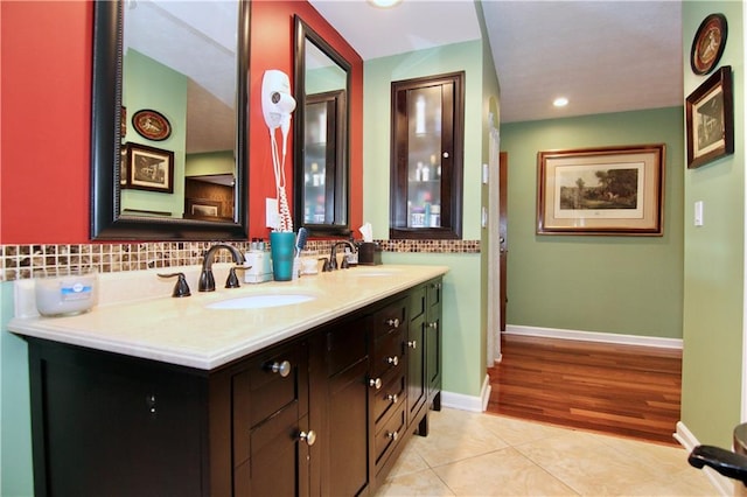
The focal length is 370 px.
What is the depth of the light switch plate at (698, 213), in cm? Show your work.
Edges: (698, 200), (698, 226)
Real size ≈ 12.5 cm
Size in pixels = 226 - 200 = 26 px
Depth = focal length * real size / size in pixels = 370 * 12.5 / 26 = 177.9 cm
